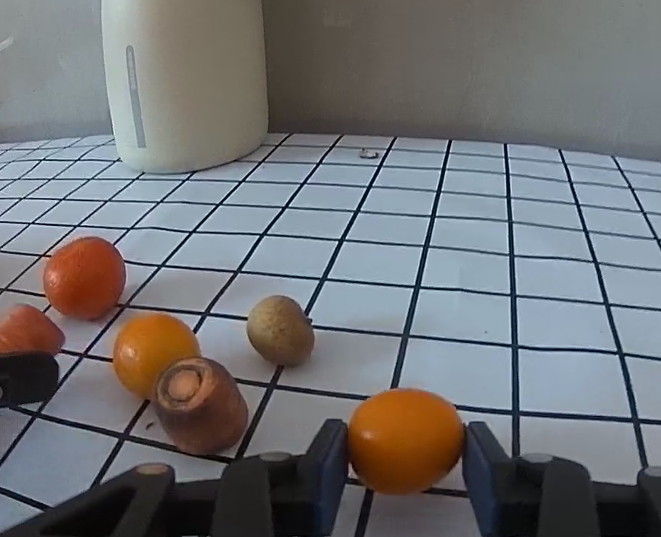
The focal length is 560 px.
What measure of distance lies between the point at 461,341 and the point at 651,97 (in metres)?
0.346

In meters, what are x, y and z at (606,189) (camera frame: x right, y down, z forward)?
(0.203, -0.062, 0.379)

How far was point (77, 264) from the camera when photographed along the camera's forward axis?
0.253 m

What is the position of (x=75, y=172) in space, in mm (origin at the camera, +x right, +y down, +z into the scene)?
(-231, -87, 467)

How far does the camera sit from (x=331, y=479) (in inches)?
4.31

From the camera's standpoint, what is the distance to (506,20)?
1.424 ft

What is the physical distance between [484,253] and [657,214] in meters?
0.145

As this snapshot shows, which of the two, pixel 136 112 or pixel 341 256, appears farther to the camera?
pixel 136 112

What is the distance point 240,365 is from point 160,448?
5.4cm

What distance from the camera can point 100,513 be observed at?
3.06 inches

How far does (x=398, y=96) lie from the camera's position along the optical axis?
493 millimetres

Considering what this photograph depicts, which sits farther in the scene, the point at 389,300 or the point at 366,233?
the point at 366,233

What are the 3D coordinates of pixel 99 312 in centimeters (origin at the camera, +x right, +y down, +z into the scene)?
(-11.5, 2.0, 26.3)

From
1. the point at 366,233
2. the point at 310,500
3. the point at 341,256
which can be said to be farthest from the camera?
the point at 366,233

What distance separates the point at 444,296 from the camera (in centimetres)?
27.0

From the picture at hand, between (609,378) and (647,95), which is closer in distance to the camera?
(609,378)

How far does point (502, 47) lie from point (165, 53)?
278 millimetres

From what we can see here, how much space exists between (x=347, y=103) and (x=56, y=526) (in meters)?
0.480

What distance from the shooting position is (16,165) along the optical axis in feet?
1.659

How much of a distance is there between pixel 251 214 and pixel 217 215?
0.023 m

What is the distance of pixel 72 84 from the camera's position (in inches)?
22.47

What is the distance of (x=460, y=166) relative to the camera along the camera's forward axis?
421 millimetres

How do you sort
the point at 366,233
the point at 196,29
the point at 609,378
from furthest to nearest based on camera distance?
the point at 196,29, the point at 366,233, the point at 609,378
